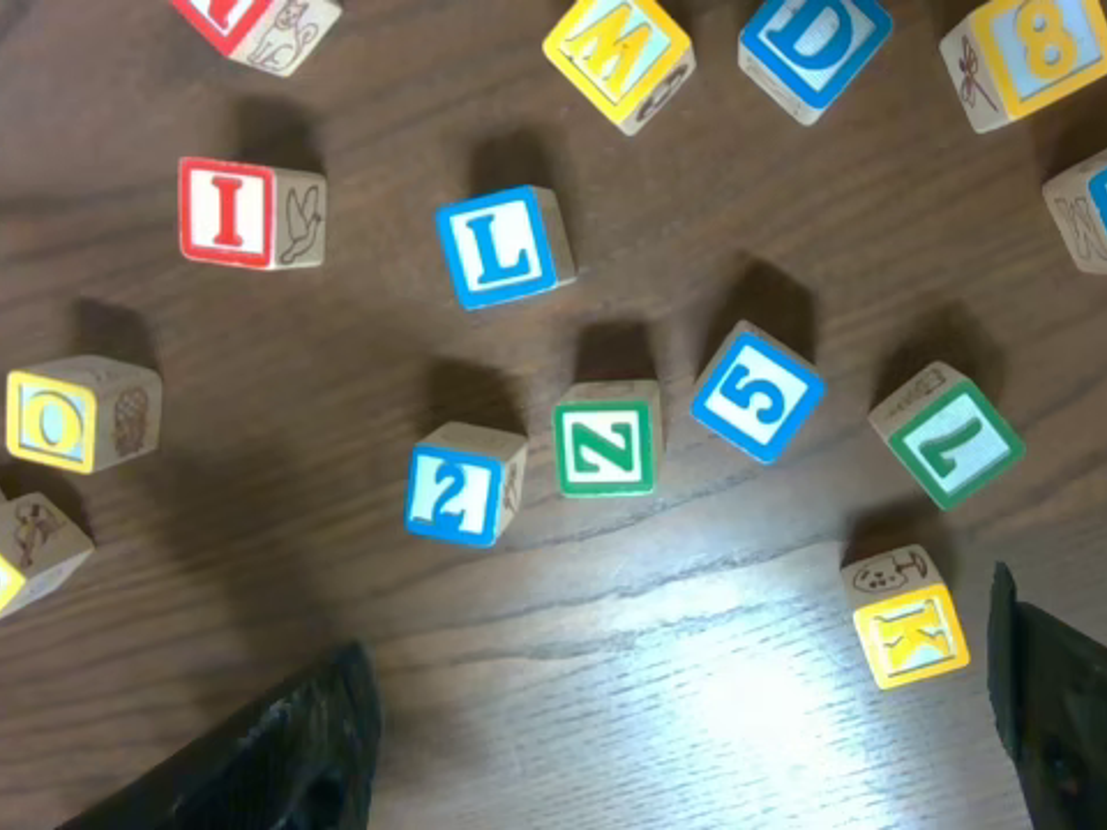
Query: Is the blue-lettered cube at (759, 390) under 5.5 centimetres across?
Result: Yep
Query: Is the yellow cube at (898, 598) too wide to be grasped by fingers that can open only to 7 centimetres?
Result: Nope
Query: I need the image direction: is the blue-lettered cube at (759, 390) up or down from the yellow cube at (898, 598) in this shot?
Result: up
